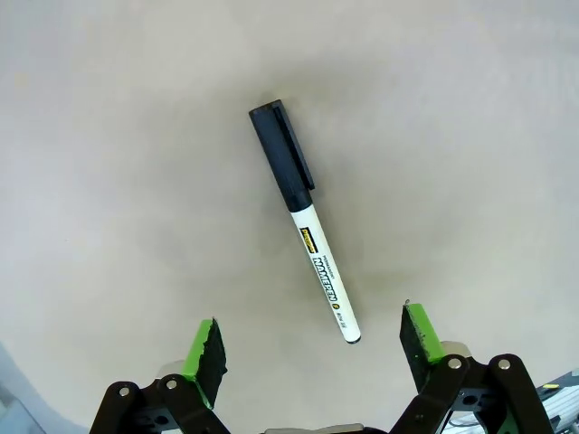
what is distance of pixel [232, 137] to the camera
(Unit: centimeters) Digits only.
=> 15.4
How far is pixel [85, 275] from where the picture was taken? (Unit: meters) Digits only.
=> 0.192
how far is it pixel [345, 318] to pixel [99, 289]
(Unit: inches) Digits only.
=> 6.5
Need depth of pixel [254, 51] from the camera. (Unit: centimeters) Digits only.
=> 13.8
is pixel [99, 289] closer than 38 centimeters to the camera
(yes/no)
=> yes
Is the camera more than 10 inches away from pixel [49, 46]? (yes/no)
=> no
